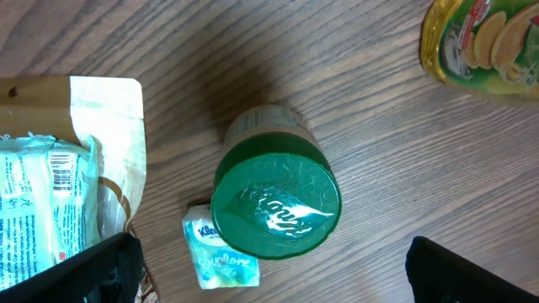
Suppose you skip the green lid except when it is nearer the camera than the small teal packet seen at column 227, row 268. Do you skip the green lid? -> No
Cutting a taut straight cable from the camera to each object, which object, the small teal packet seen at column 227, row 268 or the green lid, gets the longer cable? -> The small teal packet
